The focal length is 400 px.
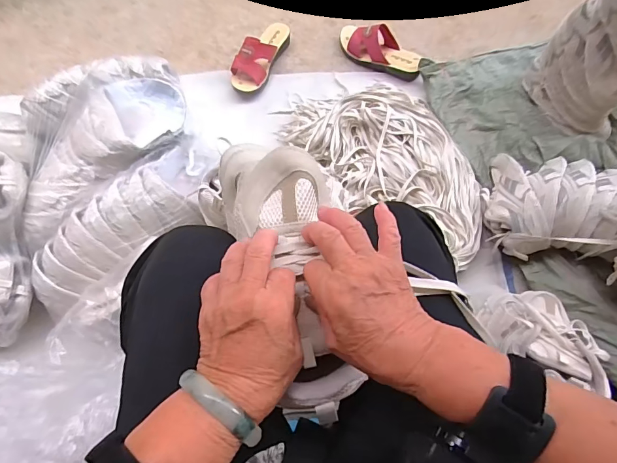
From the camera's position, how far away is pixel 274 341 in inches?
10.48

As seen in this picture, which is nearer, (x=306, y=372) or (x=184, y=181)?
(x=306, y=372)

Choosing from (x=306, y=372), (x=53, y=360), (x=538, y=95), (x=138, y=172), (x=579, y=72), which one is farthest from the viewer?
(x=538, y=95)

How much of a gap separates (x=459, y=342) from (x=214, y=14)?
1160mm

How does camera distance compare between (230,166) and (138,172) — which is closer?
(230,166)

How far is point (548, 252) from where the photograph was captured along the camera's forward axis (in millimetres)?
817

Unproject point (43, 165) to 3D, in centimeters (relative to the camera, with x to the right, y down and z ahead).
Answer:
(-52.4, -13.1, 79.4)

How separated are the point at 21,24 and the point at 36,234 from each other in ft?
2.48

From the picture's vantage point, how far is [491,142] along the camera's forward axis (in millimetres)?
911

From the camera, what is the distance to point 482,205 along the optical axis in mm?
818

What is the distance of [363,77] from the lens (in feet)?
3.35

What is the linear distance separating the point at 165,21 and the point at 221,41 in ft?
0.61

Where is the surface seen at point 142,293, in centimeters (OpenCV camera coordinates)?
(-15.3, 5.7, 37.0)

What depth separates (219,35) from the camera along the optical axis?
3.582 feet

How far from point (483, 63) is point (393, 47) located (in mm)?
233

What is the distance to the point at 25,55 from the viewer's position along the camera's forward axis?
1069 millimetres

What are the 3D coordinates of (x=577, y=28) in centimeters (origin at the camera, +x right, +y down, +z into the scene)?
(55.8, -42.1, 83.5)

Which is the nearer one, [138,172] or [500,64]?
[138,172]

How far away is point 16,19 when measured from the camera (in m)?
1.13

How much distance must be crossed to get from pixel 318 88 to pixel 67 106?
1.839 ft

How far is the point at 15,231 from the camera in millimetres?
749

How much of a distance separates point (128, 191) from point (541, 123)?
3.059 ft

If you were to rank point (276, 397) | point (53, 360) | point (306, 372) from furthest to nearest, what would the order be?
point (53, 360) → point (306, 372) → point (276, 397)
